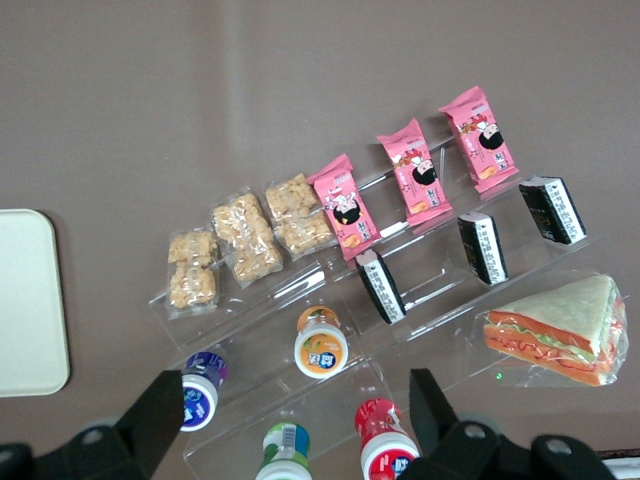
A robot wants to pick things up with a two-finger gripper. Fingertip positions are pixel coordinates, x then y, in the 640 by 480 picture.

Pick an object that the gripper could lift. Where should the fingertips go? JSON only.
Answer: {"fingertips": [[358, 293], [398, 274]]}

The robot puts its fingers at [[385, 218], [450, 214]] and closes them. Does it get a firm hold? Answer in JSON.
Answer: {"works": false, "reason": "off_balance"}

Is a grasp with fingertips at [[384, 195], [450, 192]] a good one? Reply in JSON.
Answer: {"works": true}

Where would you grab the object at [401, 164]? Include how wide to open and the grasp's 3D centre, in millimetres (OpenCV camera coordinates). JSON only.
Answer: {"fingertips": [[383, 182], [436, 165]], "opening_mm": 75, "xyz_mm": [113, -88, 510]}

